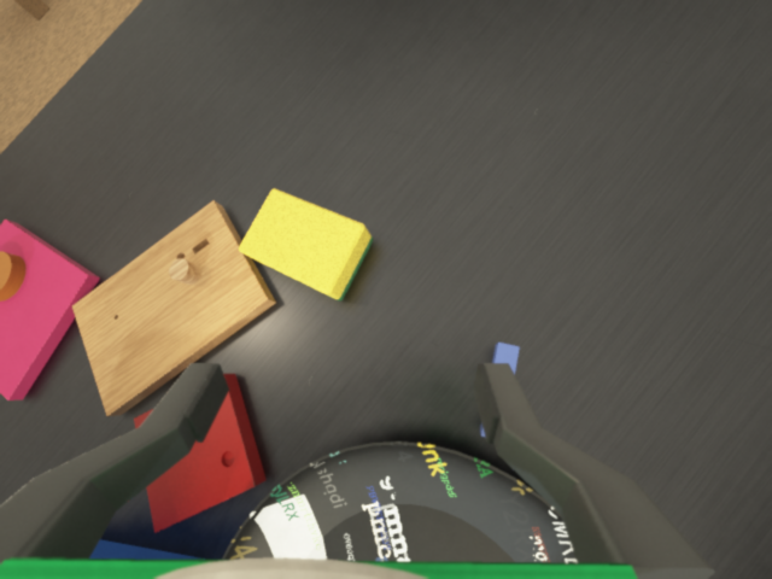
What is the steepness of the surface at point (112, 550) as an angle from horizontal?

approximately 90 degrees

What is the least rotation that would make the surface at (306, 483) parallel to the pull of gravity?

approximately 51 degrees

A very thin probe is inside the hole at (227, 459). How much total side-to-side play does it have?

approximately 1.1 cm

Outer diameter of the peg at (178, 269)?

approximately 1.9 cm

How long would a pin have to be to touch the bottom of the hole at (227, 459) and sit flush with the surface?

approximately 0.4 cm

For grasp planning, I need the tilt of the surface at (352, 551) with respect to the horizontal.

approximately 0 degrees

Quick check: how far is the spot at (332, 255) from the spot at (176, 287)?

approximately 15.7 cm

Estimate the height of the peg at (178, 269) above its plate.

approximately 1.6 cm

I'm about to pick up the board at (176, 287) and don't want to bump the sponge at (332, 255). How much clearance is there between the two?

approximately 0.4 cm

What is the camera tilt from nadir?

approximately 19 degrees

